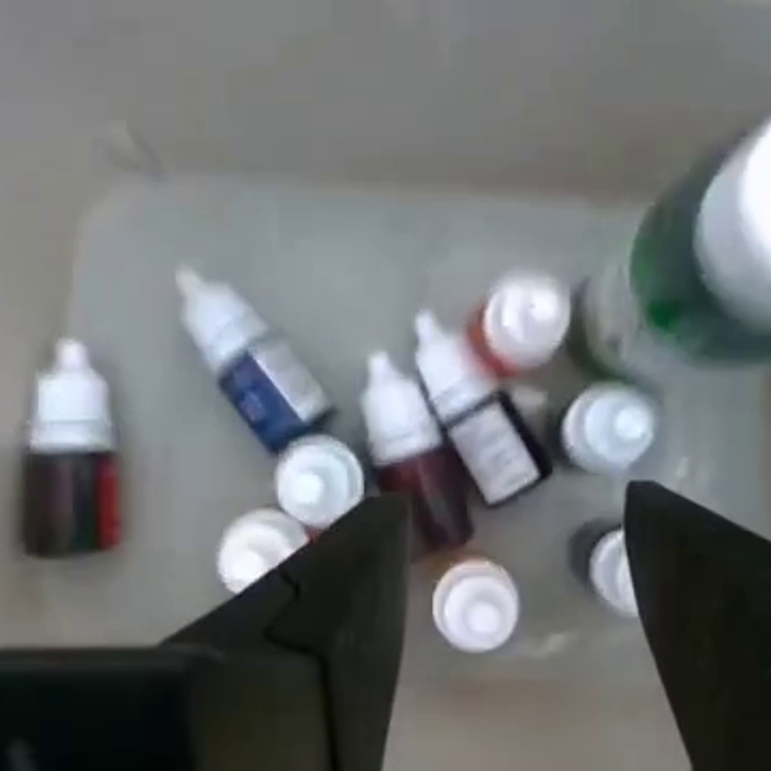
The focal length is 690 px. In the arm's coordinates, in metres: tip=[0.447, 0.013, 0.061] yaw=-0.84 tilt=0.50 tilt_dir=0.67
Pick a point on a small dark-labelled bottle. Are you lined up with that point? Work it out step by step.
Small dark-labelled bottle: pixel (71, 510)
Going straight down, the gripper lands at: (493, 499)
Gap right in the image ~ -0.095 m
Gap up in the image ~ -0.003 m
Image right, in the arm's axes = (cos(yaw), sin(yaw)) = (cos(-0.84), sin(-0.84)) = (0.667, -0.745)
Image up, in the arm's axes = (-sin(yaw), cos(yaw)) = (0.745, 0.667)
Move = gap right * image right + gap up * image up = -0.095 * (0.667, -0.745) + (-0.003) * (0.745, 0.667) = (-0.066, 0.069) m
Goal = tip + move = (0.447, 0.013) + (-0.066, 0.069) = (0.381, 0.082) m
Length of the move = sqrt((-0.066)**2 + 0.069**2) = 0.095 m
Lined up (within 0.02 m)? 0.095 >= 0.02, so no
